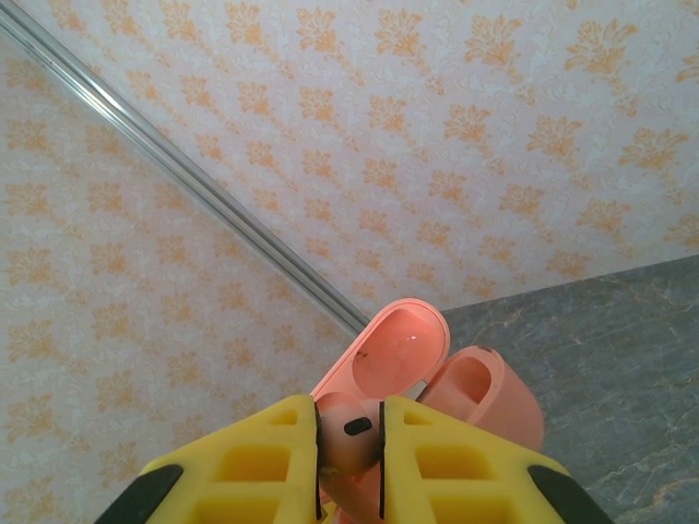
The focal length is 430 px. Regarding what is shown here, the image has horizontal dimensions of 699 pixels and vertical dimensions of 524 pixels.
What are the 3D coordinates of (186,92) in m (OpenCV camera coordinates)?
(-0.240, -0.238, 0.607)

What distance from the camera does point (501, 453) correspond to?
0.07 meters

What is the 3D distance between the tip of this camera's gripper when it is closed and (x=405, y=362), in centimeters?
2.7

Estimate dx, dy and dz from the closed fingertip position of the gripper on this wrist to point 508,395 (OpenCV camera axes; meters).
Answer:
(0.035, -0.003, 0.005)

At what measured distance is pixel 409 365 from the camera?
0.12 m

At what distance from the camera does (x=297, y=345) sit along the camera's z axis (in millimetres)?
794

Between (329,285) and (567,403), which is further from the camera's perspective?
(329,285)

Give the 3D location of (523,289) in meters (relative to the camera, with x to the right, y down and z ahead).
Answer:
(0.260, 0.048, 0.652)

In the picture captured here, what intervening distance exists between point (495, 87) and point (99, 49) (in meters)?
0.55

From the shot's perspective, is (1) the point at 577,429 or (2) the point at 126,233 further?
(2) the point at 126,233

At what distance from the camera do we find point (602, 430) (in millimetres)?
443

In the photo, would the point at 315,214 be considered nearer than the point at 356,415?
No

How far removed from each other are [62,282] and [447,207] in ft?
1.75

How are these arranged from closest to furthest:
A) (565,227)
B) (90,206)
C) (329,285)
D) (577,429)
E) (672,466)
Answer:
(672,466) < (577,429) < (565,227) < (90,206) < (329,285)

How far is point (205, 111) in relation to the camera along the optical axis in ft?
2.04

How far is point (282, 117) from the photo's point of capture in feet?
1.90

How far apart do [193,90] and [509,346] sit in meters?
0.58

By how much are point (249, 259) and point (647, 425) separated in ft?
2.03

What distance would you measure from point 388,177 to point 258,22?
24.7cm

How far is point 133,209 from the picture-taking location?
660 mm

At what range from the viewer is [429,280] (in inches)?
28.29

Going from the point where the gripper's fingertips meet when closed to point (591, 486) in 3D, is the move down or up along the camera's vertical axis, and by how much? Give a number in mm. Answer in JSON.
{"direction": "down", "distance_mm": 189}

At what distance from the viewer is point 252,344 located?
73.6cm

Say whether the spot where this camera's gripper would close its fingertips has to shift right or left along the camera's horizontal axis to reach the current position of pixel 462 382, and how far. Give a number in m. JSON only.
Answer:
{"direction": "right", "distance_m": 0.028}

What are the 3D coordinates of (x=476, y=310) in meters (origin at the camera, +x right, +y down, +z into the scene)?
(0.202, 0.086, 0.703)

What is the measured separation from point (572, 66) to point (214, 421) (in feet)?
2.17

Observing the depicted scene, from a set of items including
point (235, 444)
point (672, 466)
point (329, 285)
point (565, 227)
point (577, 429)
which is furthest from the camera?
point (329, 285)
